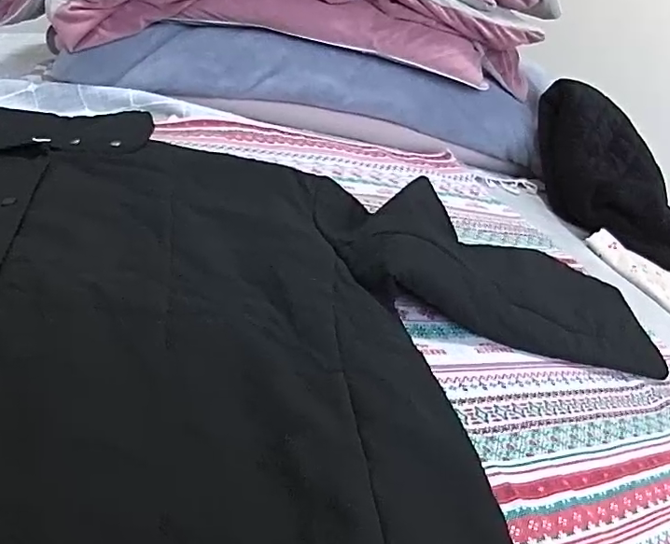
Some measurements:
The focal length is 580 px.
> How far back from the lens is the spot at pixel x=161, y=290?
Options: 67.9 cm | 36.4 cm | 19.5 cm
36.4 cm
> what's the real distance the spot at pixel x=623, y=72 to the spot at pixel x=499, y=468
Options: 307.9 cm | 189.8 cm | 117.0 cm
117.0 cm
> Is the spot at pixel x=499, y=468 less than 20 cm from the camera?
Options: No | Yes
No
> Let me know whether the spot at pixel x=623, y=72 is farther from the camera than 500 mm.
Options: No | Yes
Yes
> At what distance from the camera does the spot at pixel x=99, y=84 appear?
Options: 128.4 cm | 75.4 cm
75.4 cm
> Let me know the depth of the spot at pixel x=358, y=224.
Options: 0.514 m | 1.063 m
0.514 m
